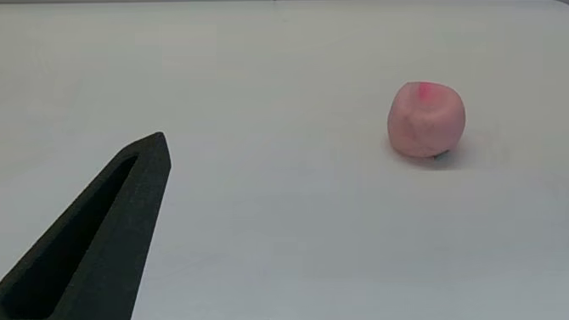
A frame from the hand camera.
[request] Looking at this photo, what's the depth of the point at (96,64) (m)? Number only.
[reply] 0.579
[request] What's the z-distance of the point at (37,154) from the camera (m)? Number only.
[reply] 0.456
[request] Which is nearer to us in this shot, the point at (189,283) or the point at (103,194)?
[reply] point at (103,194)
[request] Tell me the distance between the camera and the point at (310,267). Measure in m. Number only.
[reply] 0.336
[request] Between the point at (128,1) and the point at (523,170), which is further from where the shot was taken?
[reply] point at (128,1)
